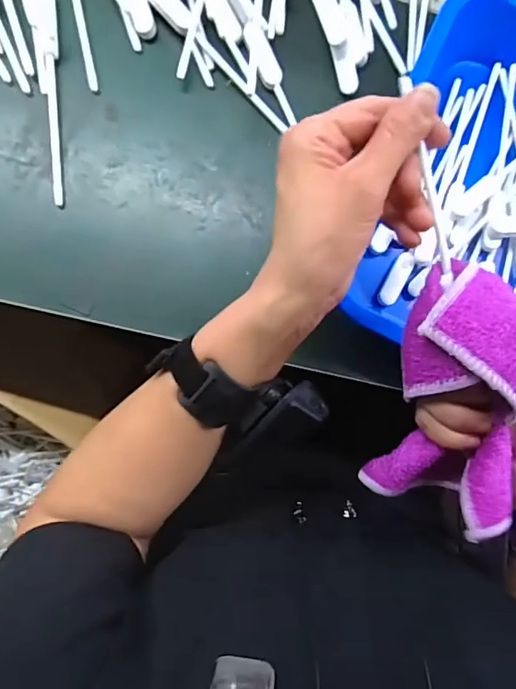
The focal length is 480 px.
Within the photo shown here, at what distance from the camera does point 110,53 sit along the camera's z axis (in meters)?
0.396

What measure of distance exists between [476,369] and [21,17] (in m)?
0.389

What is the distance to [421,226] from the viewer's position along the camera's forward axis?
26.9cm

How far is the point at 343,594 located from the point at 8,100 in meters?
0.402

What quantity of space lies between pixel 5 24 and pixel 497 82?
36.4 centimetres

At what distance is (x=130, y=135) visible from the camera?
39.6 cm

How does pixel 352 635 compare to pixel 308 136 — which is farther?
pixel 308 136

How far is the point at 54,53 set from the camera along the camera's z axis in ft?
1.274

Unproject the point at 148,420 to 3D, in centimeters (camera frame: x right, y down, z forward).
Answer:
(-6.5, 5.0, 30.1)

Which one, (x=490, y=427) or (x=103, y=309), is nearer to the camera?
(x=490, y=427)

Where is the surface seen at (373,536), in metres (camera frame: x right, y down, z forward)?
(0.084, 0.140, 0.325)

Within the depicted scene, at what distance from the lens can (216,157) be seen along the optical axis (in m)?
0.396

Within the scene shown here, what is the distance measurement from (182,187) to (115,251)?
7.0cm

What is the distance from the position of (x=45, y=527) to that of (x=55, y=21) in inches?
13.73

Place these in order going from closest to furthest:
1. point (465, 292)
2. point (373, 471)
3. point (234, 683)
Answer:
point (234, 683) → point (465, 292) → point (373, 471)

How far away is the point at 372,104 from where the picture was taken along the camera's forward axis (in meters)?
0.264

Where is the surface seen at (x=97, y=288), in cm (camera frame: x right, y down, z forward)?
(-11.7, -3.7, 38.8)

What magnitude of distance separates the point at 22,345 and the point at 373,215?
0.396 metres

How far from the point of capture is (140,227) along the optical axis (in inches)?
15.40

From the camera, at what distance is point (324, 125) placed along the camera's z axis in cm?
26.4

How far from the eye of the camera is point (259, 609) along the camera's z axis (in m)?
0.241

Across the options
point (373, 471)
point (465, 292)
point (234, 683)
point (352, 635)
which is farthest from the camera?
point (373, 471)
